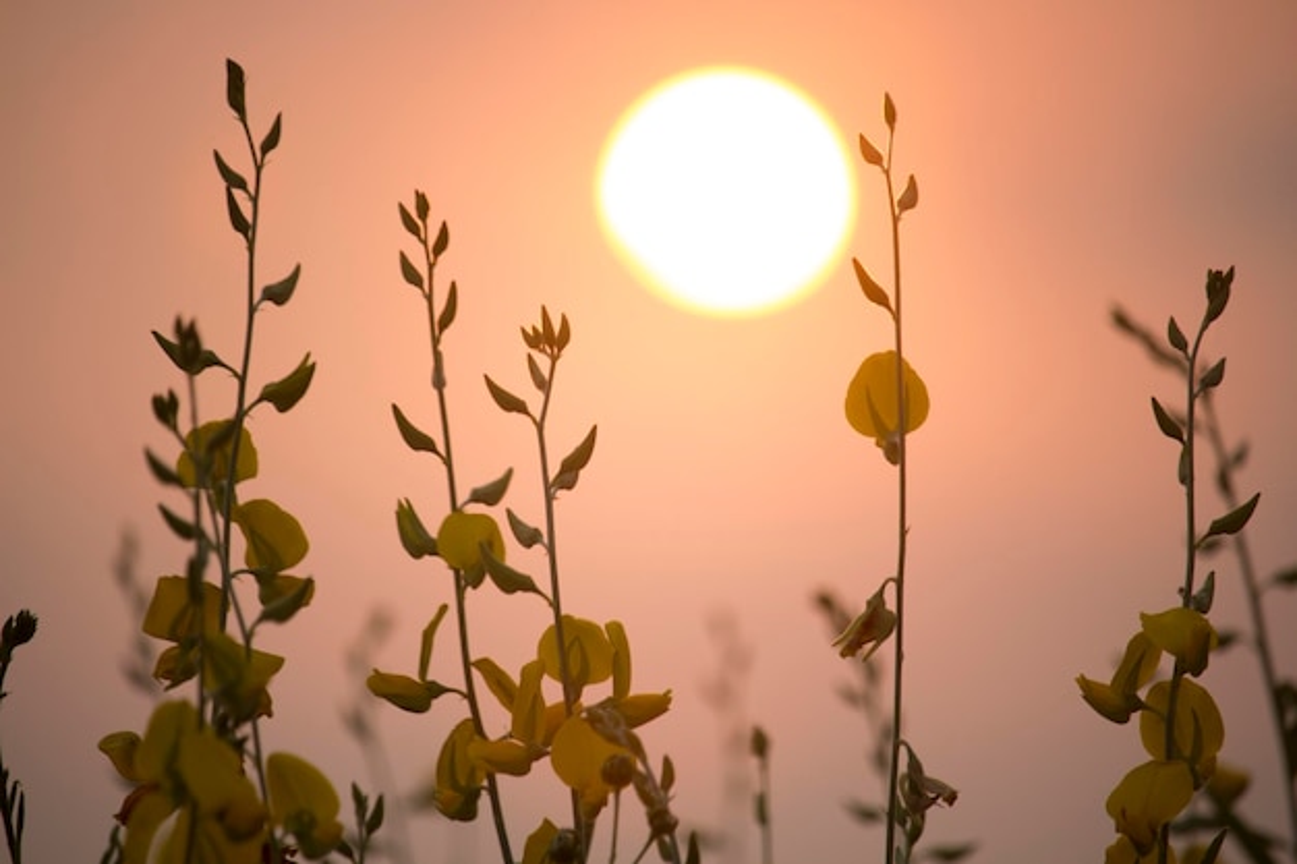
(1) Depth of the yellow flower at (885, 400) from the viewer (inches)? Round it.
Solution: That's 22 inches.
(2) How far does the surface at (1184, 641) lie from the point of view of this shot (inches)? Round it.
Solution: Close to 20 inches.
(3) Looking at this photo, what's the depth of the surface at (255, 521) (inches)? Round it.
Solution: The surface at (255, 521) sits about 20 inches away.
